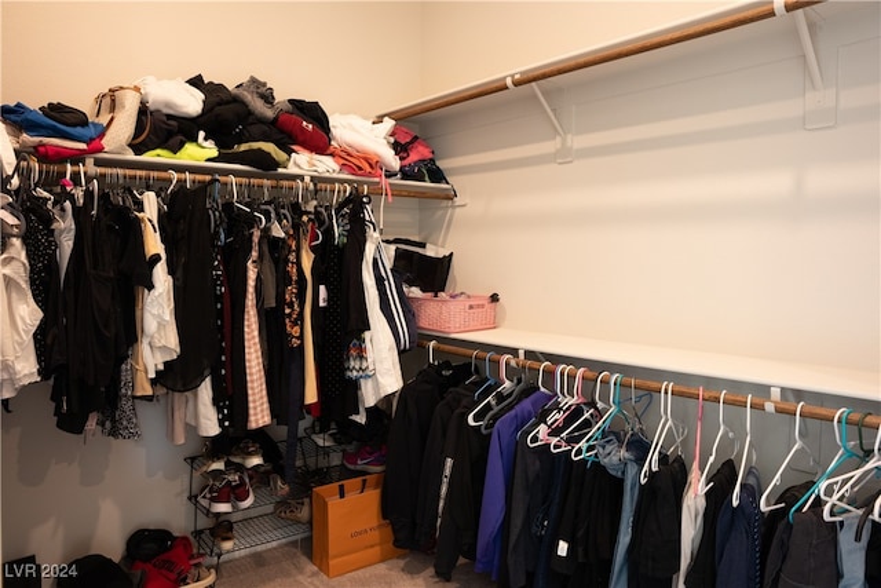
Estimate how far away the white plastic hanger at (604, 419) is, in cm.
194.4
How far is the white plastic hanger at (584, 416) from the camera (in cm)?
201.6
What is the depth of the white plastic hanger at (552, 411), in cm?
206.1
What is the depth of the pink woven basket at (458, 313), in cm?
262.5
